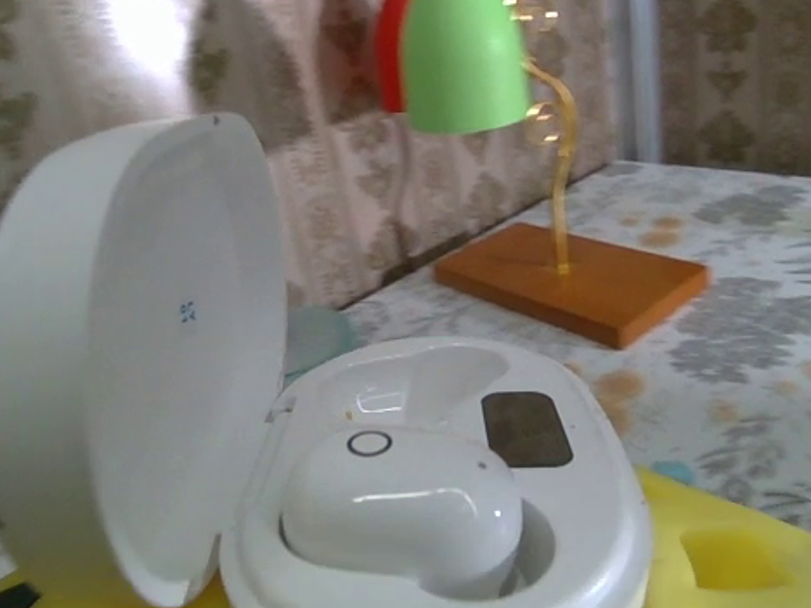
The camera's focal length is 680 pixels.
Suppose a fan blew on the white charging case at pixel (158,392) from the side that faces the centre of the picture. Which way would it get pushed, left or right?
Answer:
left
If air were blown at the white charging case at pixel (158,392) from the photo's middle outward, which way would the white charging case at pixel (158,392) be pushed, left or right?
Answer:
left
